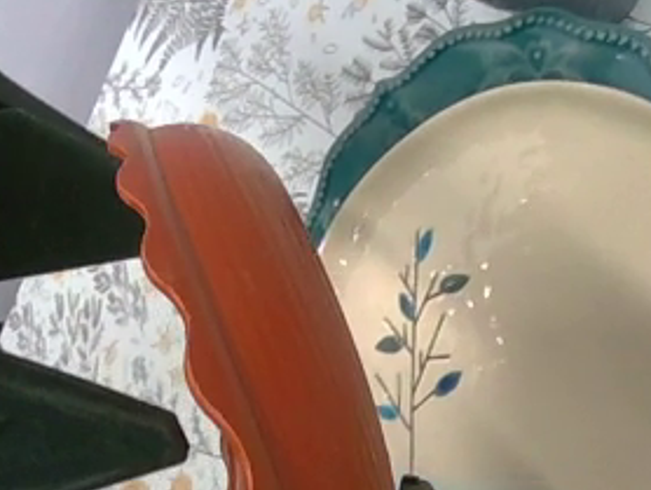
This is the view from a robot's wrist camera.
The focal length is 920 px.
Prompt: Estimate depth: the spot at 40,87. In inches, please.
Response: 28.7 in from the camera.

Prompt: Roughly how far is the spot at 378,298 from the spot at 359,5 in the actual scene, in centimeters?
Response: approx 20.0 cm

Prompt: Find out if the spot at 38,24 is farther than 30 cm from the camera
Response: yep

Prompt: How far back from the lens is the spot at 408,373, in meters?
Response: Looks like 0.347 m.

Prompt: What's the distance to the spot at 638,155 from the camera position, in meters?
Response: That's 0.288 m.

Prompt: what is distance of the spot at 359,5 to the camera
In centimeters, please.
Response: It's roughly 50.0 cm from the lens.

